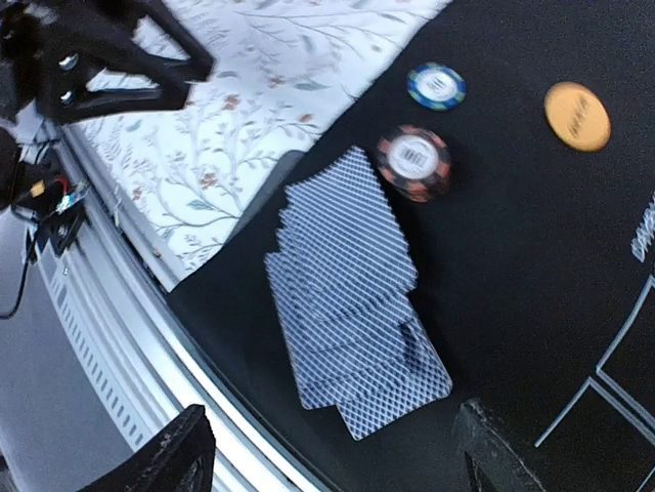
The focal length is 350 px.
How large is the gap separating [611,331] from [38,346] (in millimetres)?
576

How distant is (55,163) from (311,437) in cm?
47.9

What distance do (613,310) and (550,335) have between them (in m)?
0.047

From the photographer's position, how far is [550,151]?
0.195 meters

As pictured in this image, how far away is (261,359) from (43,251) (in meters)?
0.366

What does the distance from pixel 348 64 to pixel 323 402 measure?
247mm

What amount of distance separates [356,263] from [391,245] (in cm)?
2.3

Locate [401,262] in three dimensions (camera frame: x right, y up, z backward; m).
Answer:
(0.039, -0.010, -0.186)

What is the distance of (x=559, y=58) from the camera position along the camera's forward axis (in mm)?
203

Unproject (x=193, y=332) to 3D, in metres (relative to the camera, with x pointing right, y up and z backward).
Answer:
(-0.094, -0.062, -0.226)

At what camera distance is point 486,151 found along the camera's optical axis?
0.210m

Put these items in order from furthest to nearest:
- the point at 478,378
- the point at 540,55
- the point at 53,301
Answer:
the point at 53,301 → the point at 540,55 → the point at 478,378

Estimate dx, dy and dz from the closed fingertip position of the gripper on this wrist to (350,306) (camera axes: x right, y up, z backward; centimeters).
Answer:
(1.0, 1.7, -9.8)

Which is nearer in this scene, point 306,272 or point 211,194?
point 306,272

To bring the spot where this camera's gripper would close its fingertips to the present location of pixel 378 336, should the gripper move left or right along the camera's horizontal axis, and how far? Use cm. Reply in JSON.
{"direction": "right", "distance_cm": 2.5}

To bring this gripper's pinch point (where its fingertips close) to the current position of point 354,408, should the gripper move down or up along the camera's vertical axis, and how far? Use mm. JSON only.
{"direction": "down", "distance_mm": 37}

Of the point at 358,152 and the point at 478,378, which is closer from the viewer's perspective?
the point at 478,378

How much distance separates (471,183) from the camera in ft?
0.685

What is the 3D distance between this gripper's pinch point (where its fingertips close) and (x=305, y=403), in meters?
0.084

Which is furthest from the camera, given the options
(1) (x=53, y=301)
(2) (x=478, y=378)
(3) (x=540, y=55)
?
(1) (x=53, y=301)

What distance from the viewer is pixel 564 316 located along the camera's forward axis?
17.4 cm

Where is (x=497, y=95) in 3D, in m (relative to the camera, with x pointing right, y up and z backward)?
(0.120, 0.105, -0.214)

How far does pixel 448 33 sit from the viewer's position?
23.5cm

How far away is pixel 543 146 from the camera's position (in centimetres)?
19.7

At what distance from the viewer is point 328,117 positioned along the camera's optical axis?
0.254m

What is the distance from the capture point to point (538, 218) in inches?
7.50

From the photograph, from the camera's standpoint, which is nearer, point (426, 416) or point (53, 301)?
point (426, 416)
